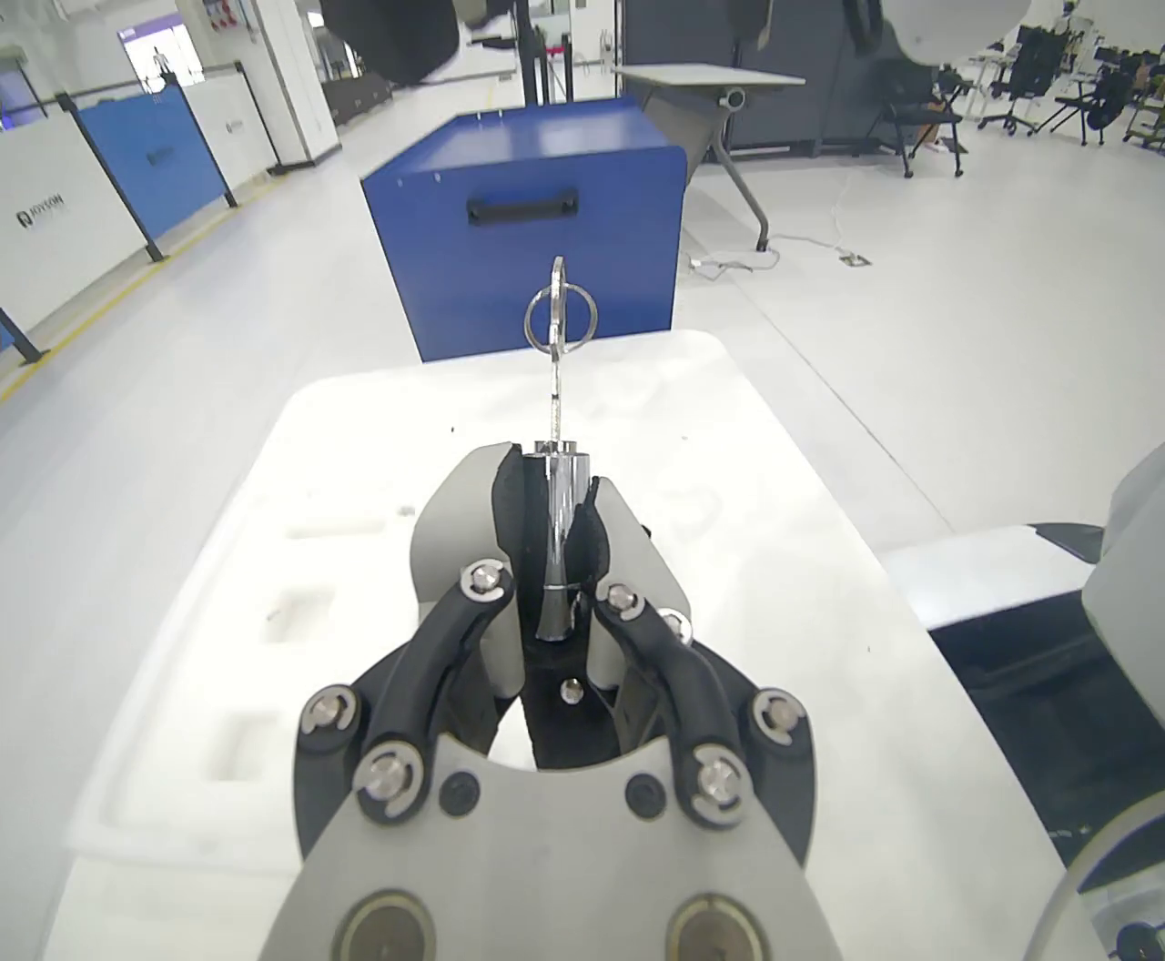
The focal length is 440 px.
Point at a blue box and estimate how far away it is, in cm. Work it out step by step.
Pixel: (475, 211)
Endpoints: (382, 246), (681, 206)
Span in the image = √((681 - 382)² + (246 - 206)²) = 302 px
Physical span ≈ 39.9 cm
Distance from the camera = focal length × physical span / span in the image = 440 × 39.9 / 302 = 58.1 cm
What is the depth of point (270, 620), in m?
0.321
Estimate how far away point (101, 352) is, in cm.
218.6
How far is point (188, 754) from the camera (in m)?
0.255
